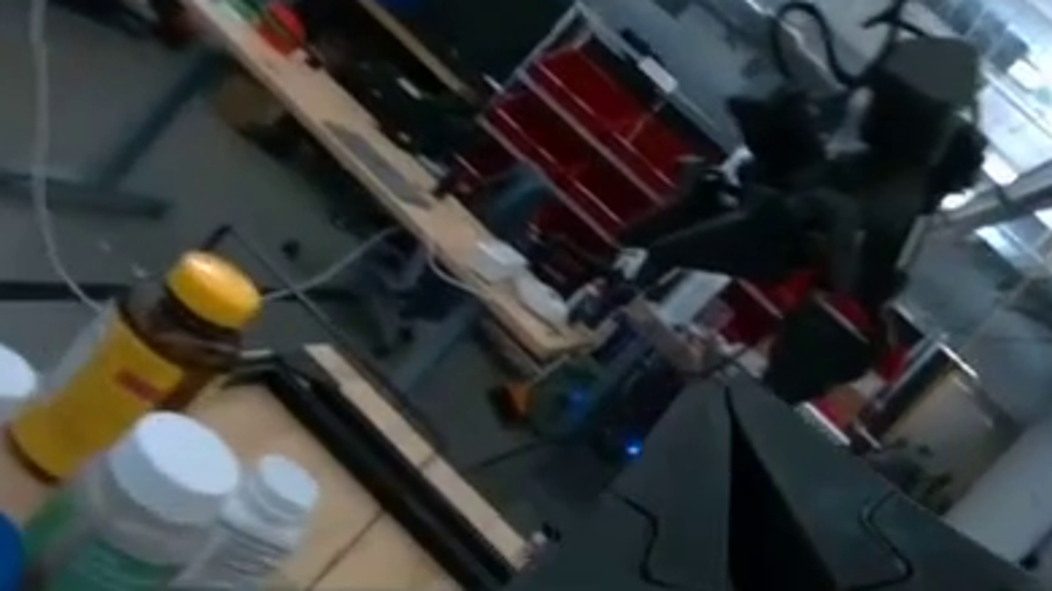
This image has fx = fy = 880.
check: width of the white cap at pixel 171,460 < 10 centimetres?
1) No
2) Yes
2

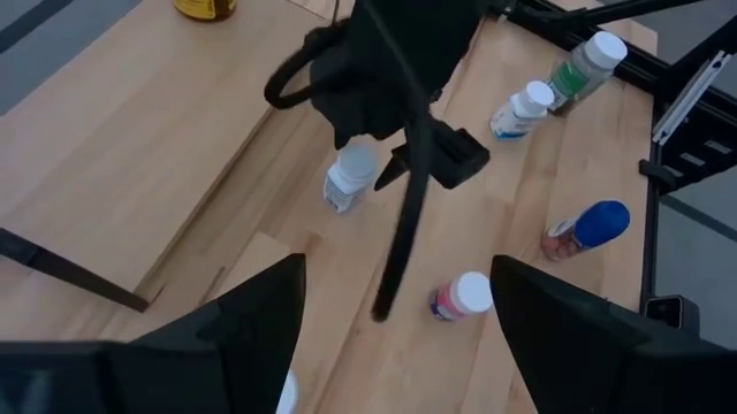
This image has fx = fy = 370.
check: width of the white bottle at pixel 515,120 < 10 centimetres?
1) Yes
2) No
1

